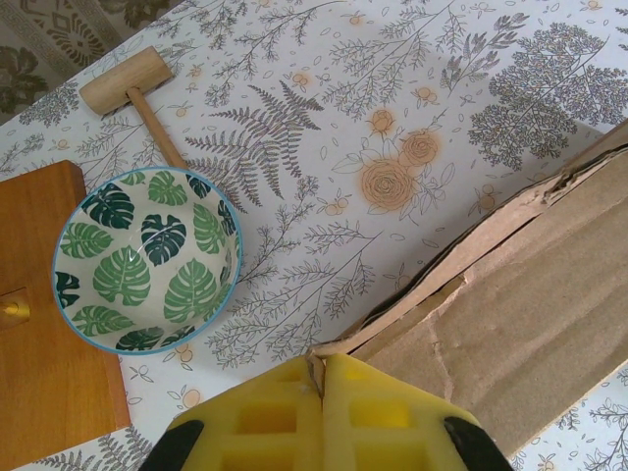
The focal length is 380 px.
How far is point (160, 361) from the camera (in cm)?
27.6
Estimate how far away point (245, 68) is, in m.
0.341
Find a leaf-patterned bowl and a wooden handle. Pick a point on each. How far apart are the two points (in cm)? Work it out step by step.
Leaf-patterned bowl: at (147, 262), depth ~ 28.5 cm
Wooden handle: at (171, 154), depth ~ 30.6 cm
Gap in the image plane ~ 8.6 cm
Depth gap = 30.6 - 28.5 = 2.1 cm
Total distance = sqrt(gap in the image plane**2 + depth gap**2) = sqrt(8.6**2 + 2.1**2) = 8.9 cm
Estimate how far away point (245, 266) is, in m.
0.291
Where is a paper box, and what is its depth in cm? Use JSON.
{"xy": [508, 326], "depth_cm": 19.8}
